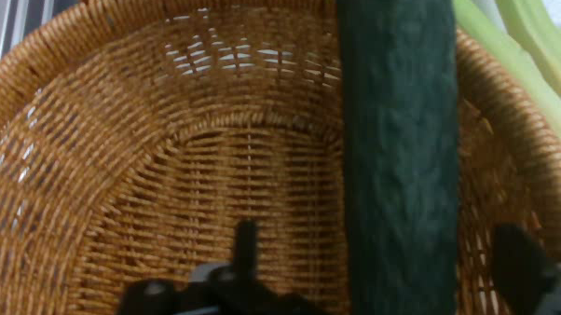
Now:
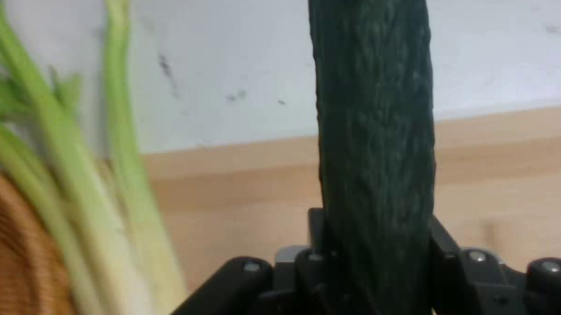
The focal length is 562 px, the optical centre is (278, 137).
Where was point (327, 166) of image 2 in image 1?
moved
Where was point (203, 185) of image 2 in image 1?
out of view
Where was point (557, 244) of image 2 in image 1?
out of view
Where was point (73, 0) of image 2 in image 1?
out of view
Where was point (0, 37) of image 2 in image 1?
out of view
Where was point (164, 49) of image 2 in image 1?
out of view
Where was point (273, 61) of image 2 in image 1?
out of view
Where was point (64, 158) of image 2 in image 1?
[470, 15]
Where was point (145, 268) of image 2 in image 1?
out of view
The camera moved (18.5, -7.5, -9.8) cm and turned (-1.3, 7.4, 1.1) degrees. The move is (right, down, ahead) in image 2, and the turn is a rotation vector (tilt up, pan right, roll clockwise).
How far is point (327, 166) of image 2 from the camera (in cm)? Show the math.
Match in image 1: it moved, so can't triangulate
Depth by eye ≈ 14.8 cm
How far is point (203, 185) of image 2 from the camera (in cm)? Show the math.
Match in image 1: out of view, so can't triangulate
Depth by eye ≈ 38.3 cm
